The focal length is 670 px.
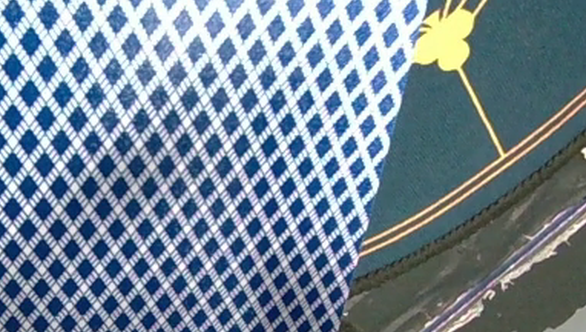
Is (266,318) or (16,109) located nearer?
(16,109)

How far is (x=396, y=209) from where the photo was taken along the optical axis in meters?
0.292

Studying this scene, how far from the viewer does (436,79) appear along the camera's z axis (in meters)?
0.272

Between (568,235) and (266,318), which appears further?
(568,235)

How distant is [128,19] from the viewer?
0.249 ft

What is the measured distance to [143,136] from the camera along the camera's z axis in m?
0.083

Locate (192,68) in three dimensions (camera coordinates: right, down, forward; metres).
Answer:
(-0.012, -0.012, 0.081)

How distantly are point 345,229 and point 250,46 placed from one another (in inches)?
1.27

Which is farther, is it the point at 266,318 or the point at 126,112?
the point at 266,318

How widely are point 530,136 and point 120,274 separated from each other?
24.5 cm

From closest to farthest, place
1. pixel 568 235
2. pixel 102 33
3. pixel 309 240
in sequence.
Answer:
pixel 102 33 → pixel 309 240 → pixel 568 235

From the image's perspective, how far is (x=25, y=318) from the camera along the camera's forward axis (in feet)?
0.288

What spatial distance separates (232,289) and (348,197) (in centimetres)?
2.1

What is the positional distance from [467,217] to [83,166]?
25.1 cm

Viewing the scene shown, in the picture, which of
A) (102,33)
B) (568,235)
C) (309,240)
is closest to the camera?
(102,33)

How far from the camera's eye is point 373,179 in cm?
9.8

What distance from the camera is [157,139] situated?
83 mm

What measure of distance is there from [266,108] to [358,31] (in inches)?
0.57

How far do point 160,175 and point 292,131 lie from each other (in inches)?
0.72

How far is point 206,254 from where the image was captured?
9.3cm

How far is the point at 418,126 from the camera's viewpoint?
27.9 cm

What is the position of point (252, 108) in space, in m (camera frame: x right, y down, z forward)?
(-0.005, -0.007, 0.086)

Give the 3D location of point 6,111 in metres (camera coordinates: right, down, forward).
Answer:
(-0.034, -0.007, 0.075)
